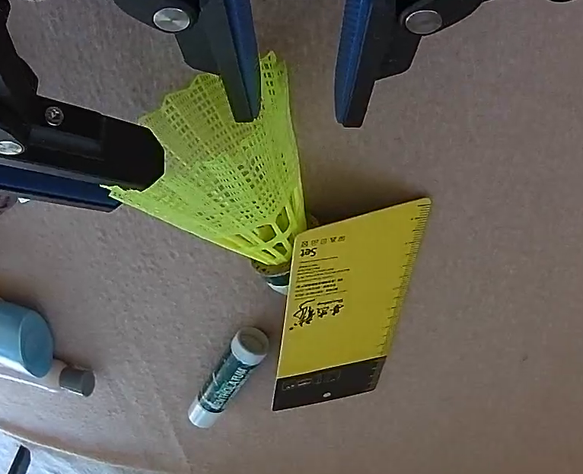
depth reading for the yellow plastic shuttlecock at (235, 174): 12.8 centimetres.
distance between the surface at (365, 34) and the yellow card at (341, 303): 10.4 centimetres.
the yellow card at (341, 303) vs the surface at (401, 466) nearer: The yellow card at (341, 303).
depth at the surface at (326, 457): 24.4 centimetres.
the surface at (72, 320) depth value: 22.7 centimetres.
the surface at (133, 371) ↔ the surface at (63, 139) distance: 16.9 centimetres.
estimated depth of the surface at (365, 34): 8.2 centimetres.
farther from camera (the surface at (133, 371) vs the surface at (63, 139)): The surface at (133, 371).
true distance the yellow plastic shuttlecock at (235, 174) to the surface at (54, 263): 13.4 centimetres.
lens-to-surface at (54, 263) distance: 21.0 centimetres.
